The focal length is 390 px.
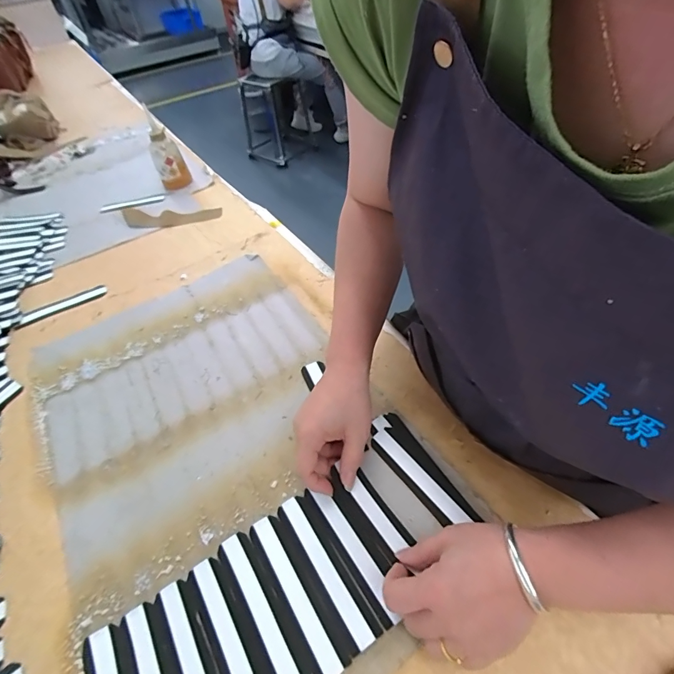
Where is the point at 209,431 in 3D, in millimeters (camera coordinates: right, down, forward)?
(-152, 112, 466)

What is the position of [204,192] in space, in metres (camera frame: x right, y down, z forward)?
(-0.287, -0.314, 0.853)

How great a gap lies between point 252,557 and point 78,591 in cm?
16.2

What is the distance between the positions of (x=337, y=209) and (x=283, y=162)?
0.444 meters

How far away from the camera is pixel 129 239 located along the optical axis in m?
0.755

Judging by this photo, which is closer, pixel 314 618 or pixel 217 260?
pixel 314 618

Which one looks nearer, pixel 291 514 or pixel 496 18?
pixel 496 18

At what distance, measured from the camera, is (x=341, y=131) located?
8.145ft

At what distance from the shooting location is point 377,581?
347 millimetres

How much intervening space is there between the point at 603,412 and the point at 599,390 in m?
0.013

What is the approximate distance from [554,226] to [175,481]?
1.401ft

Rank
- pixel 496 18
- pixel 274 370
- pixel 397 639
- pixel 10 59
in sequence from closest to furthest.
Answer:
pixel 496 18
pixel 397 639
pixel 274 370
pixel 10 59

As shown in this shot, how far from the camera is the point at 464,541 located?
304 millimetres

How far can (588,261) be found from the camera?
0.518 ft

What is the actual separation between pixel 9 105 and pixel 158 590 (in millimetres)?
1361

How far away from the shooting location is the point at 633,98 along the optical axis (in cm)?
15.6

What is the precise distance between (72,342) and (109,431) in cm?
17.7

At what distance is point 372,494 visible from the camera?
1.268 ft

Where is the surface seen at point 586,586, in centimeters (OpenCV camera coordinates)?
(15.8, 15.8, 24.9)

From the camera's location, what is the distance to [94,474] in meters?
0.442

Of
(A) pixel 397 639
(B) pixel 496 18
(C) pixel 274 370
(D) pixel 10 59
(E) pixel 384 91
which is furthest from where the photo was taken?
(D) pixel 10 59

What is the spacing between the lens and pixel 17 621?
357mm

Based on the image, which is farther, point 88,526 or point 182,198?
point 182,198
